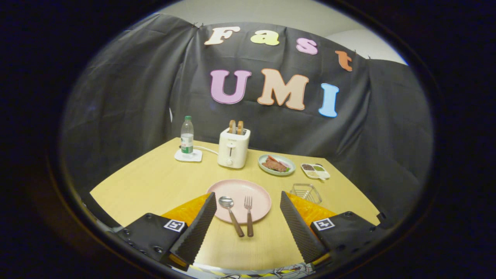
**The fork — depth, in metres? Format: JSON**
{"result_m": 0.367}

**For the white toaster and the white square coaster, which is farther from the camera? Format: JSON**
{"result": "white square coaster"}

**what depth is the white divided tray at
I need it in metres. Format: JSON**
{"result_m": 0.626}

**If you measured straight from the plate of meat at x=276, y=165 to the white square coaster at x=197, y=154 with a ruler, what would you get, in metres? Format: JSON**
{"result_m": 0.398}

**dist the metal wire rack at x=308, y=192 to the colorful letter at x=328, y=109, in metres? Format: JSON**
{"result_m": 0.741}

